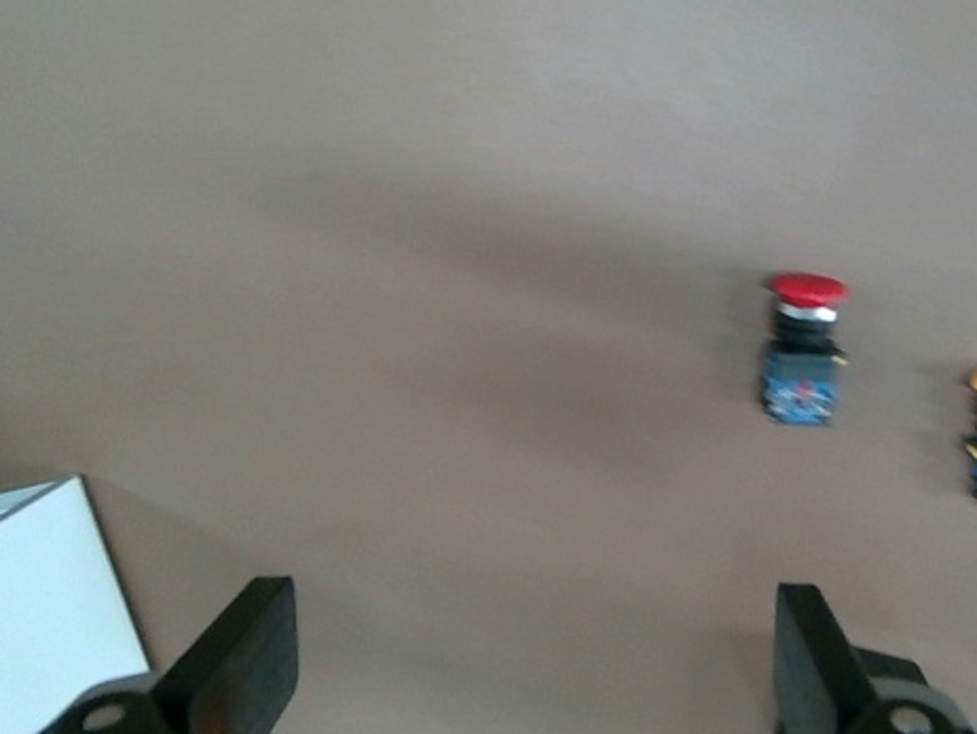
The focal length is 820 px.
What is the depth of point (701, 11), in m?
0.42
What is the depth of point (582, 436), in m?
0.48
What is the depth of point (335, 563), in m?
0.50
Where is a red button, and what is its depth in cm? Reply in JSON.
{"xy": [800, 290], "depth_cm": 42.9}
